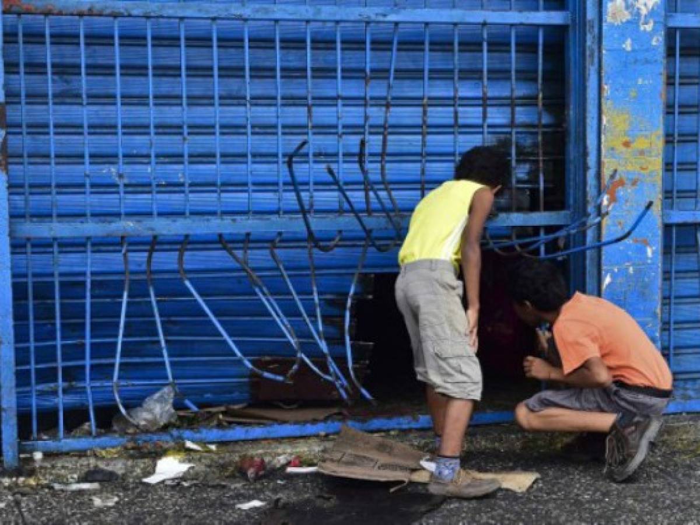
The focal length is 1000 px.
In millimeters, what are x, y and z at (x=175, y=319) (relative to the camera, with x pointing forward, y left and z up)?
(4980, 870, -283)

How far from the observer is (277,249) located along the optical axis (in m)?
4.99

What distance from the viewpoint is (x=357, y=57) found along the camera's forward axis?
494cm

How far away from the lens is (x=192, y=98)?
4812 millimetres

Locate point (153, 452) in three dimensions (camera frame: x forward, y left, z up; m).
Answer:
(4.67, 0.92, -0.89)

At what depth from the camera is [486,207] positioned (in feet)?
14.5

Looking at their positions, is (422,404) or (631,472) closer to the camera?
(631,472)

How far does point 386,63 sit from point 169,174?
3.95 feet

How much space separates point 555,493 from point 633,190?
5.06 ft

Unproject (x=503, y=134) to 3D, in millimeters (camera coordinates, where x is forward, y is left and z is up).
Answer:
(5082, -778, 651)

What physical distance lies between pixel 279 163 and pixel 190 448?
141 centimetres

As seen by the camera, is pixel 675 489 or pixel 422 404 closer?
pixel 675 489

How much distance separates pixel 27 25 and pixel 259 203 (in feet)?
4.43

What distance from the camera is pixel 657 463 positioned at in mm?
4758

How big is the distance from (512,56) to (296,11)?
1086 mm

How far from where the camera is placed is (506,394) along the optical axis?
5.60m

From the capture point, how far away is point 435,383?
4.39 m

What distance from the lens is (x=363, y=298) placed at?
16.9ft

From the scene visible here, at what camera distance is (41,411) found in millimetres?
5059

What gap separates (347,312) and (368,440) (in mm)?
627
